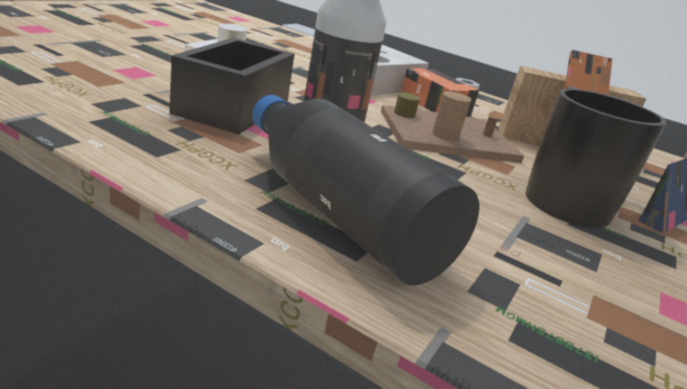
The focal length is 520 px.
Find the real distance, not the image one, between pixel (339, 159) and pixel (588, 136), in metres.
0.21
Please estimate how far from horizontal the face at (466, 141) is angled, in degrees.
0
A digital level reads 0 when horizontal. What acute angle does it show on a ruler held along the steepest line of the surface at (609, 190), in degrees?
87
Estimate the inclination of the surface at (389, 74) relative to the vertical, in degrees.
0
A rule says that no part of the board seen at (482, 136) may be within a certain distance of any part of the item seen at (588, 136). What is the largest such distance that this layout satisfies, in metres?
0.05
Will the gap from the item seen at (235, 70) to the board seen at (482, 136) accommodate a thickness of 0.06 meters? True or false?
true
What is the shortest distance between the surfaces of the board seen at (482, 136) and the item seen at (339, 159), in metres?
0.11
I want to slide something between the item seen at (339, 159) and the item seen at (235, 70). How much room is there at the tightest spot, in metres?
0.03
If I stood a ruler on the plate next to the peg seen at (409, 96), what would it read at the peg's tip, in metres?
0.02
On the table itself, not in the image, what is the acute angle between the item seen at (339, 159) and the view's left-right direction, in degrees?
53
